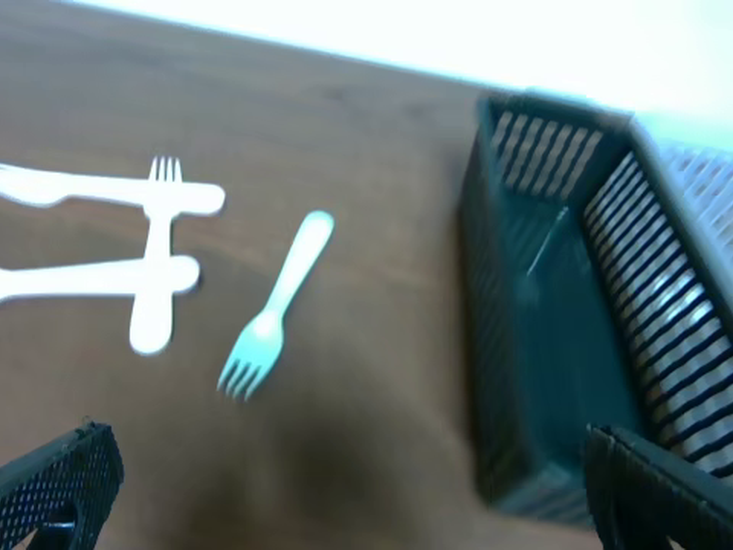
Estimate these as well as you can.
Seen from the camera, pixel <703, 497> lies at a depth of 0.07 metres.
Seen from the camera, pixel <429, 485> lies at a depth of 0.25 metres.
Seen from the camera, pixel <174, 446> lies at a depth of 0.24 metres.
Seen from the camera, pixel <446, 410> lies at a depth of 0.29 metres.
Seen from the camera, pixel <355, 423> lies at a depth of 0.27 metres.
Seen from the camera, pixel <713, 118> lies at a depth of 0.62 metres.
